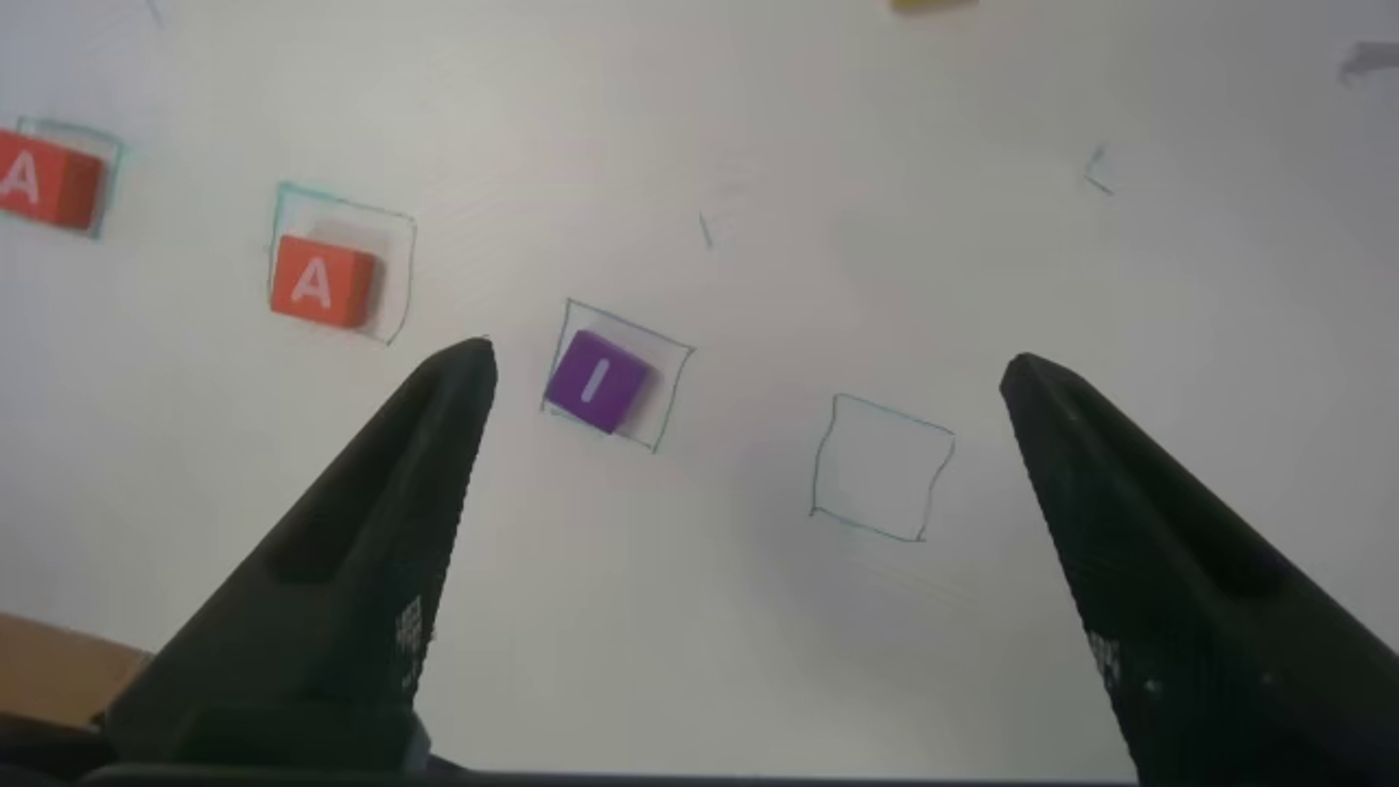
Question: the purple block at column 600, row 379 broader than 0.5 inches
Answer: Yes.

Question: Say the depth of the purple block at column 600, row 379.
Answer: Approx. 10.5 inches.

